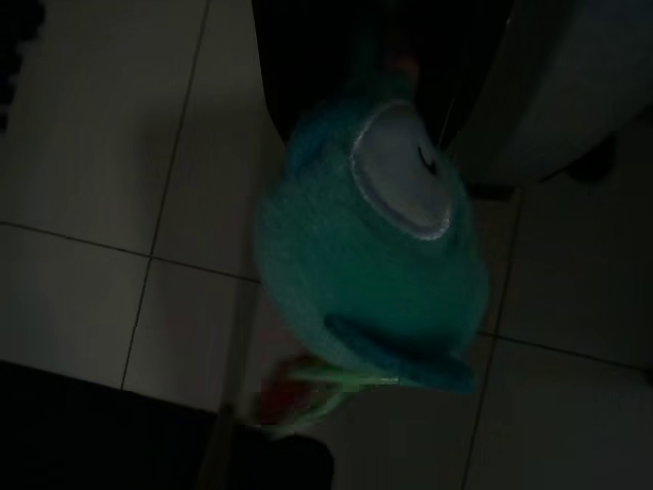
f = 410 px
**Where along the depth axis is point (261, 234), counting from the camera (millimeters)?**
77 millimeters.

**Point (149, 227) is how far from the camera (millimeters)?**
711 millimeters.

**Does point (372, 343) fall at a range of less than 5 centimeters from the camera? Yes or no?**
No.

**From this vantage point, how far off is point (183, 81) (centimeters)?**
70.7 centimeters.

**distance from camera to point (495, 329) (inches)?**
26.5 inches.

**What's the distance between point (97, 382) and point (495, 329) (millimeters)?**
709 millimeters.

